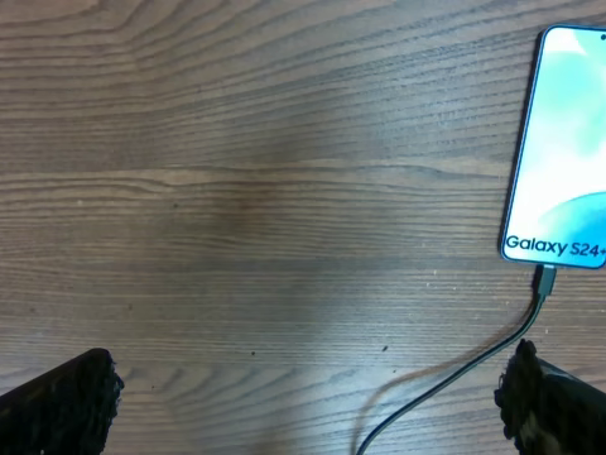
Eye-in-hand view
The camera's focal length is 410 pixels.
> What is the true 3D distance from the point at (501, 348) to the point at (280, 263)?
~7.2 in
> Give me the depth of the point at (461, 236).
~11.6 in
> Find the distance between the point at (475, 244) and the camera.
~11.7 in
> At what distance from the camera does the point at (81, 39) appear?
~11.5 in
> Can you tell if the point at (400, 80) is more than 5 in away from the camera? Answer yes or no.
yes
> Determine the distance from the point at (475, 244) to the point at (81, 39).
~12.5 in
